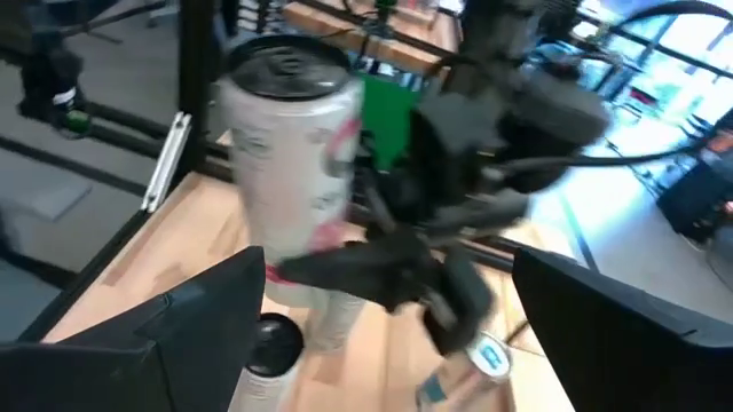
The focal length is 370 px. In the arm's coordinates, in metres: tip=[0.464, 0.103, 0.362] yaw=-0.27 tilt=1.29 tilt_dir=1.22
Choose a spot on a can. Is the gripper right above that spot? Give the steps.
Can: pixel (474, 371)
Going straight down, the gripper lands: below the image
Offset right in the image: about 0.171 m
Offset up in the image: about 0.116 m
Image right, in the arm's axes = (cos(yaw), sin(yaw)) = (cos(-0.27), sin(-0.27)) = (0.964, -0.267)
Image up, in the arm's axes = (-sin(yaw), cos(yaw)) = (0.267, 0.964)
Move = offset right * image right + offset up * image up = 0.171 * (0.964, -0.267) + 0.116 * (0.267, 0.964) = (0.196, 0.066) m
Goal = tip + move = (0.464, 0.103) + (0.196, 0.066) = (0.660, 0.169) m
Distance to move = sqrt(0.196^2 + 0.066^2) = 0.207 m
Lined up (within 0.02 m)? 0.207 >= 0.02, so no
